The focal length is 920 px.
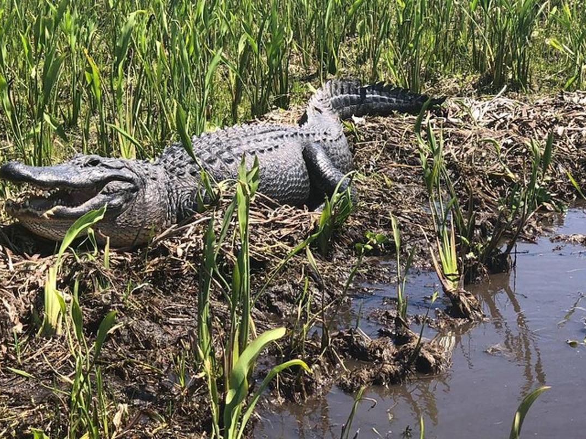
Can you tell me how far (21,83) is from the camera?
5.60 meters

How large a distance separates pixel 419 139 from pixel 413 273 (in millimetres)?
716

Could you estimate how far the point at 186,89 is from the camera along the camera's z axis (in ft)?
18.0

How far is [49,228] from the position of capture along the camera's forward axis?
446 cm

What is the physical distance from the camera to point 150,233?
15.3 feet

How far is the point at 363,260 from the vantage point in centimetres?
486

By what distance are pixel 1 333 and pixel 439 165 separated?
2086 mm

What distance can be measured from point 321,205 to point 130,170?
141 cm

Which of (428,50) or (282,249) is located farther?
(428,50)

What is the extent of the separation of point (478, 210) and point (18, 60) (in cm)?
312

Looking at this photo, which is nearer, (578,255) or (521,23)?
(578,255)

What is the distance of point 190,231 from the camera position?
4.56m

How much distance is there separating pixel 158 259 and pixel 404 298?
1.18 metres

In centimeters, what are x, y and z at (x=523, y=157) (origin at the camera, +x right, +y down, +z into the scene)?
(153, -41, 612)

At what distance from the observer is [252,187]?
333 cm

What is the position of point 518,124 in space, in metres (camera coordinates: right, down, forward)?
(1.60, -0.67, 6.54)

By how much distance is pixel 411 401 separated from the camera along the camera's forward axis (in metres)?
3.46

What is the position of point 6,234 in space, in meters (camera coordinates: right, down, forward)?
(-1.43, 0.08, 4.57)

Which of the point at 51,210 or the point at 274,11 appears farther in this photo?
the point at 274,11

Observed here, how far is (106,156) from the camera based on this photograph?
5493 millimetres

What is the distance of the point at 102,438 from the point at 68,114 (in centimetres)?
360

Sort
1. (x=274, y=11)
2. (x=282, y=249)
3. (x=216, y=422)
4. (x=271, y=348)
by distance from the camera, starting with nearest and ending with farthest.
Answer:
1. (x=216, y=422)
2. (x=271, y=348)
3. (x=282, y=249)
4. (x=274, y=11)

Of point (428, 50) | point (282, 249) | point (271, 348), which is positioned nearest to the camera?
point (271, 348)
